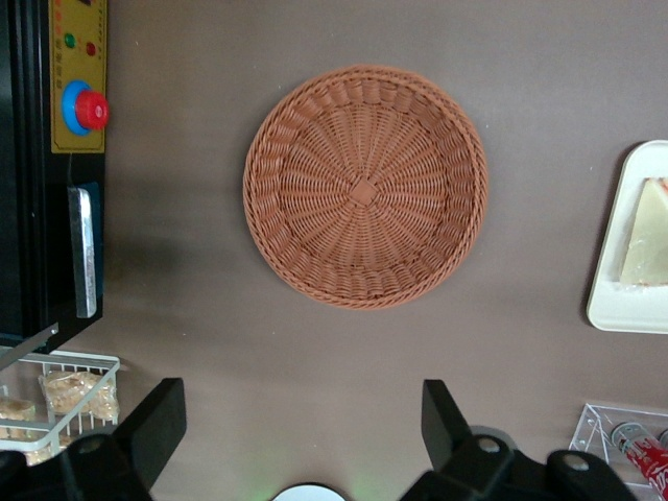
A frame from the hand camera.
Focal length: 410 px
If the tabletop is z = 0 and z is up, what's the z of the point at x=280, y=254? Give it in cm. 4.2
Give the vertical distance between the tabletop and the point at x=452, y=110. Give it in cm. 5.6
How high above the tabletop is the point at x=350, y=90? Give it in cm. 3.1
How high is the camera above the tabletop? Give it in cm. 54.7
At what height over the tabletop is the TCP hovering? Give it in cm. 40.6
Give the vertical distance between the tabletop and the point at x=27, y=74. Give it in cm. 12.8
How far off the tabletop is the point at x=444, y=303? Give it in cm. 0.0
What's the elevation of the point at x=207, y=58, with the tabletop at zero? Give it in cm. 0.0
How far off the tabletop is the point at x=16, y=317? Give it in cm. 14.7
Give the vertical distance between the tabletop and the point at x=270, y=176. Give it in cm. 2.4
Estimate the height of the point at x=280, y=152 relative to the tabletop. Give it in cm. 1.8
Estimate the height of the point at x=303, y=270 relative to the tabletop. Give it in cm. 3.6
